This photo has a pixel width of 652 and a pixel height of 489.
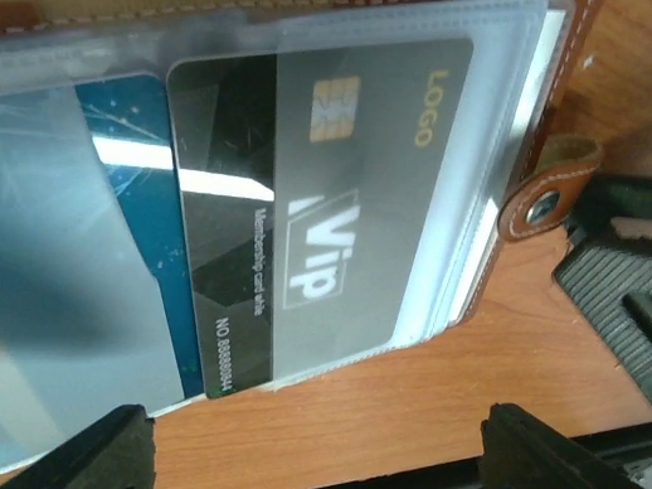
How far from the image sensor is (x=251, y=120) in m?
0.079

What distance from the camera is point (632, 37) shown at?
4.67 inches

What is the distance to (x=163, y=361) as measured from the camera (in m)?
0.108

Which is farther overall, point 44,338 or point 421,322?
point 421,322

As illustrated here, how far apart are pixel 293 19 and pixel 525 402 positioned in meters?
0.247

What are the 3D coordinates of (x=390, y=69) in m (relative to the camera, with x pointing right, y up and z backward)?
(0.011, 0.029, -0.083)

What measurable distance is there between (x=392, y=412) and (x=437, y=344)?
0.139 feet

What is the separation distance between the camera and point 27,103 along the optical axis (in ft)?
0.213

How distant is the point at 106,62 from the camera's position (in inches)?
2.61

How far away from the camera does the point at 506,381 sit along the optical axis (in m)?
0.229

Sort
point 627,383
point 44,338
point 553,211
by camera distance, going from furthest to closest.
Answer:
point 627,383, point 553,211, point 44,338

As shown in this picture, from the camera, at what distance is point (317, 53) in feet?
0.249

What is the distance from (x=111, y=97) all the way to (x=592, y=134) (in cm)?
12.4

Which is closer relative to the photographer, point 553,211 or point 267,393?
point 553,211

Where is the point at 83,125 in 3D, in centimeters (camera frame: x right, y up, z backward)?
(-3.5, 1.7, -6.9)

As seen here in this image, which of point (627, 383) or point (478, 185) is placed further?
point (627, 383)

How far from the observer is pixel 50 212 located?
0.248ft

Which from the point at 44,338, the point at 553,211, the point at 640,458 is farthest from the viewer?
the point at 640,458

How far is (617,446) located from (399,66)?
439mm

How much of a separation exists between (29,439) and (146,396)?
0.089 feet

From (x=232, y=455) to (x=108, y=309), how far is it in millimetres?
104

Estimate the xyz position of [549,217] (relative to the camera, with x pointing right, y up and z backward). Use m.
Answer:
(0.057, 0.007, -0.127)

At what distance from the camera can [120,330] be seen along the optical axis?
0.320 feet
